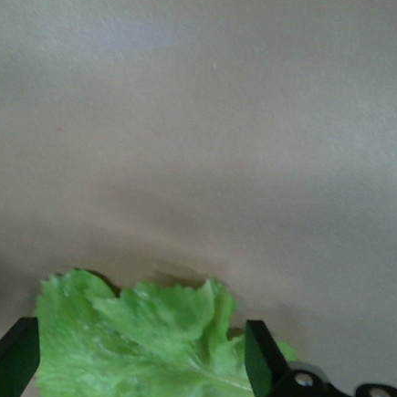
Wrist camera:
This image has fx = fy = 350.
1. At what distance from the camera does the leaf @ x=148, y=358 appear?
18.5 centimeters
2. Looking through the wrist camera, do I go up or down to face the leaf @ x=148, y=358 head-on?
down
